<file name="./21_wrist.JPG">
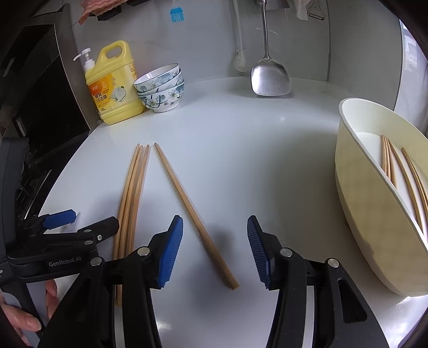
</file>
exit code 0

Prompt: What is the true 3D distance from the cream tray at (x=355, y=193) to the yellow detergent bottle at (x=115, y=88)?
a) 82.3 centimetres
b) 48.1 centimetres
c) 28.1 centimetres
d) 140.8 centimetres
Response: b) 48.1 centimetres

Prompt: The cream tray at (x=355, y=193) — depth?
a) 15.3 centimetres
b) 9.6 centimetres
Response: b) 9.6 centimetres

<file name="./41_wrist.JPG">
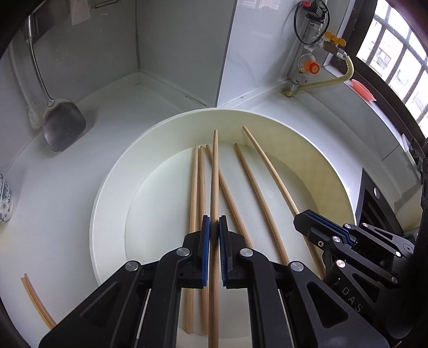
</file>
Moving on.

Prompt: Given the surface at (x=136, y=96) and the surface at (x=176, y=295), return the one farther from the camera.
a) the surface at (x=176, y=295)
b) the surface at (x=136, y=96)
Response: b) the surface at (x=136, y=96)

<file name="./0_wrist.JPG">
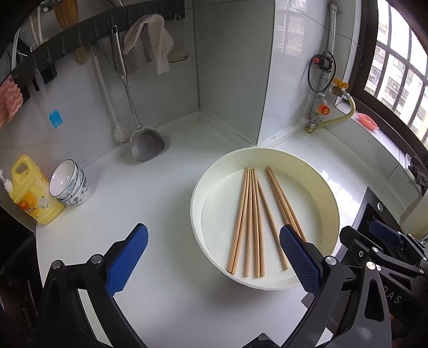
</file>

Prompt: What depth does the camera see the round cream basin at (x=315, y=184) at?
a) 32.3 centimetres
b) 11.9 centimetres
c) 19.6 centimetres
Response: a) 32.3 centimetres

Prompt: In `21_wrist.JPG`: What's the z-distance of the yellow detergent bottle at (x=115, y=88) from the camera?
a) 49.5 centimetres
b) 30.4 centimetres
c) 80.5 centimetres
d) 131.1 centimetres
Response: b) 30.4 centimetres

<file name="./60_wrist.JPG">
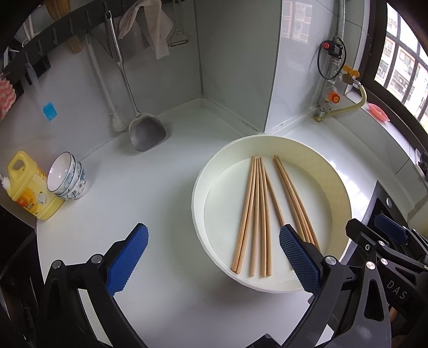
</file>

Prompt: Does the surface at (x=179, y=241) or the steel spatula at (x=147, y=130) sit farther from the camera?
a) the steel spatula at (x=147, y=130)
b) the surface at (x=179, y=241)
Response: a) the steel spatula at (x=147, y=130)

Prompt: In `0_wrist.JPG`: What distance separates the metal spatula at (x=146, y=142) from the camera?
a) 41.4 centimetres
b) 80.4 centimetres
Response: a) 41.4 centimetres

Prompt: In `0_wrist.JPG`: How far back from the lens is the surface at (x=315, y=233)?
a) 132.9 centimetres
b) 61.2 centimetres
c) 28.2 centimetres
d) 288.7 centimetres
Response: c) 28.2 centimetres

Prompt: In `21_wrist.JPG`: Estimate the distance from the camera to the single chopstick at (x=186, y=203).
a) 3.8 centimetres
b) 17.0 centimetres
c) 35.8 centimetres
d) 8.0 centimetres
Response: b) 17.0 centimetres

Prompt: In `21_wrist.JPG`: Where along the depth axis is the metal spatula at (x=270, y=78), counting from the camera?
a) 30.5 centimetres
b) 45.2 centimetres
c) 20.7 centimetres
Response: a) 30.5 centimetres

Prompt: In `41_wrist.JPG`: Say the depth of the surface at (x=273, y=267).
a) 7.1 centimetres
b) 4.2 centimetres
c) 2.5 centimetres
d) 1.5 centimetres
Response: a) 7.1 centimetres

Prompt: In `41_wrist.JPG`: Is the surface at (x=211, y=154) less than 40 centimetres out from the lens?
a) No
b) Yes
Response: b) Yes

